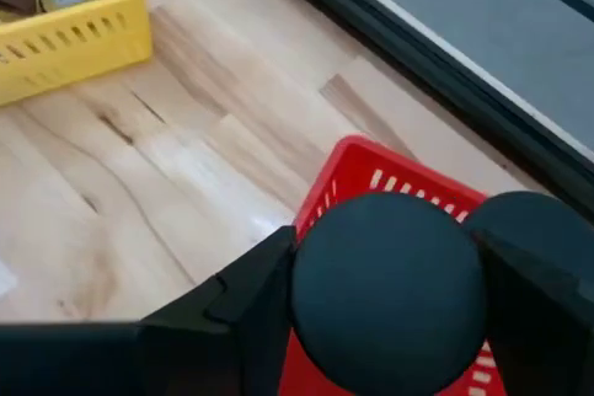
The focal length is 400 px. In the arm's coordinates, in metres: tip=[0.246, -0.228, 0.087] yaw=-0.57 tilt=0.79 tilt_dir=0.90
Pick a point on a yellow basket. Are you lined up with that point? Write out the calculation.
Yellow basket: pixel (16, 59)
Where the gripper would land if it went straight down: (385, 245)
Offset right in the picture ≈ -0.165 m
Offset up in the picture ≈ 0.102 m
Picture right, in the arm's axes = (cos(yaw), sin(yaw)) = (cos(-0.57), sin(-0.57)) = (0.842, -0.540)
Picture up, in the arm's axes = (-sin(yaw), cos(yaw)) = (0.540, 0.842)
Move = offset right · picture right + offset up · picture up = -0.165 · (0.842, -0.540) + 0.102 · (0.540, 0.842) = (-0.084, 0.175) m
Goal = tip + move = (0.246, -0.228) + (-0.084, 0.175) = (0.162, -0.053) m
Length of the move = √((-0.084)² + 0.175²) = 0.194 m
Lined up (within 0.02 m)? 0.194 ≥ 0.02, so no
